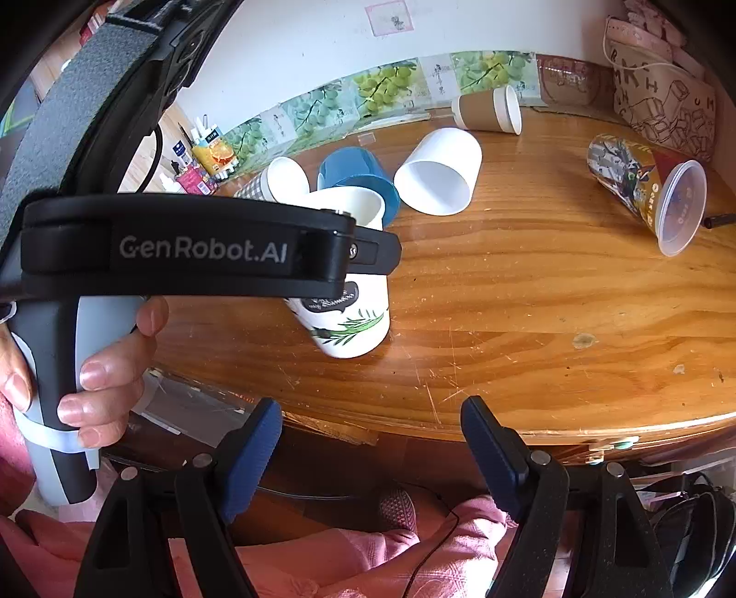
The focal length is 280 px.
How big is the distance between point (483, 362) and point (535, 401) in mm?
41

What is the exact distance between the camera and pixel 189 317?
29.8 centimetres

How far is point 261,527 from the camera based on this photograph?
82.7cm

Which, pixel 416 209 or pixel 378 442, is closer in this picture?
pixel 416 209

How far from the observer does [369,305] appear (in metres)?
0.151

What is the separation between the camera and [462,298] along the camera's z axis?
18.8 centimetres

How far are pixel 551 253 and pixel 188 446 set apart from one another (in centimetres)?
157.3

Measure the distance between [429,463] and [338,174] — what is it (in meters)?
0.840

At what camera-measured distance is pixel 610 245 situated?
6.42 inches

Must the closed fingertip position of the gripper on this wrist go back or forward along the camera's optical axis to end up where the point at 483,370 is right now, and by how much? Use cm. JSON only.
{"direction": "forward", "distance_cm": 2.8}

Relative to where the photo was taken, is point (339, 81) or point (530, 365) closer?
point (530, 365)

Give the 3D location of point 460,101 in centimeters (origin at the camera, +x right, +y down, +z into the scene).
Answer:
(11.7, -29.5, 27.6)

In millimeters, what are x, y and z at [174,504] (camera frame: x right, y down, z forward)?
(-58, 53, 56)

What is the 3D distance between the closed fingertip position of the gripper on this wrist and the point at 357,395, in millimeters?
50

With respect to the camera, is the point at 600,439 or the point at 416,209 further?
the point at 416,209

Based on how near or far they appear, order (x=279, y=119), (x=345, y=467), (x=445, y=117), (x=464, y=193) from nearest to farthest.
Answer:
(x=464, y=193), (x=445, y=117), (x=279, y=119), (x=345, y=467)

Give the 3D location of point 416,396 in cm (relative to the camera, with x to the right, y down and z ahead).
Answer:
(2.7, 4.3, 16.4)

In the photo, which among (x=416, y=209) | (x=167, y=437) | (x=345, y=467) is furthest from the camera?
(x=167, y=437)

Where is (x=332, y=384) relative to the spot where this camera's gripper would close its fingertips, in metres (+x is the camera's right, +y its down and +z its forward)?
(-0.028, 0.004, 0.058)

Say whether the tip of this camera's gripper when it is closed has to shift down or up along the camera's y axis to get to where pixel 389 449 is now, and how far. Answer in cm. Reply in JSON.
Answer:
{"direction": "down", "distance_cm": 36.8}

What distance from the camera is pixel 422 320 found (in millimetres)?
190

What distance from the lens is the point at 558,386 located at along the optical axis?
0.136m

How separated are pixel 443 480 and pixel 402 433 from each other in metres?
0.743

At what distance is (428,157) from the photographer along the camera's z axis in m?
0.196

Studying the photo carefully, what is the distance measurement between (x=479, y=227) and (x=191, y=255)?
0.729ft

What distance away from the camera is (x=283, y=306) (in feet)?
0.801

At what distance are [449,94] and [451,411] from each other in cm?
55.1
